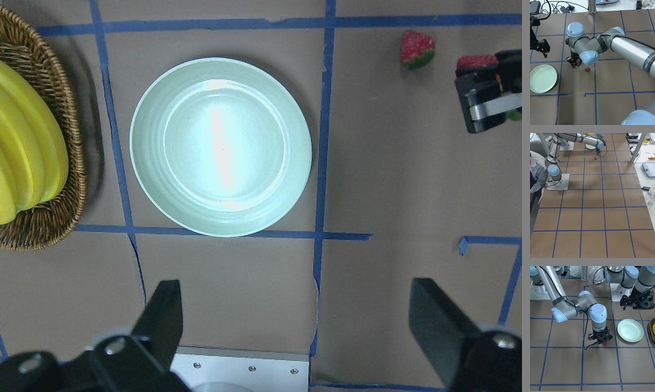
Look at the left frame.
### Ignore everything else; how wide is the pale green plate at pixel (220, 147)? In centimeters, please. Number only.
19.6

### What's the camera depth reading for the pale green plate at pixel (220, 147)? In centimeters, please. Number only.
42.3

